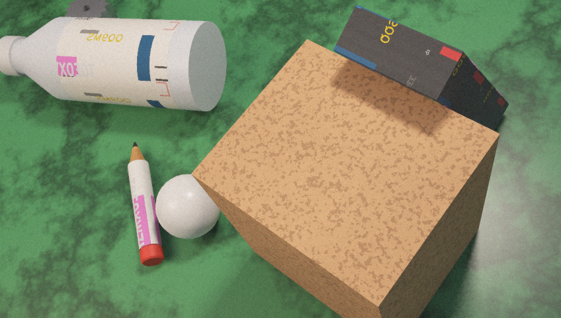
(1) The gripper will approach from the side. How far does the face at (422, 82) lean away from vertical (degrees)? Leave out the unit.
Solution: 63
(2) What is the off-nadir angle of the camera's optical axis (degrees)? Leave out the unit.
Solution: 31
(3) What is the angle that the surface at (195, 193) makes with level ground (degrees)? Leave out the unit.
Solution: 34
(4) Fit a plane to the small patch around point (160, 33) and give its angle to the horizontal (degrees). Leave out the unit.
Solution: 6
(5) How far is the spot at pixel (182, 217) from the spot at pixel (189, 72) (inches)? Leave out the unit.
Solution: 4
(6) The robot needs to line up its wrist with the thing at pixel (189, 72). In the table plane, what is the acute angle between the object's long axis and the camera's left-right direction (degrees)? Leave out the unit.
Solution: 13
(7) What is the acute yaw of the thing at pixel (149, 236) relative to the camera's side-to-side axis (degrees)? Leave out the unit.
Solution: 75
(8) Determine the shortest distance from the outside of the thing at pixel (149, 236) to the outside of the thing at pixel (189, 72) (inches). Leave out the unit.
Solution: 1
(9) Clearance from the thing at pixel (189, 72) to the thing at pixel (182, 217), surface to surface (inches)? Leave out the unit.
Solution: 2
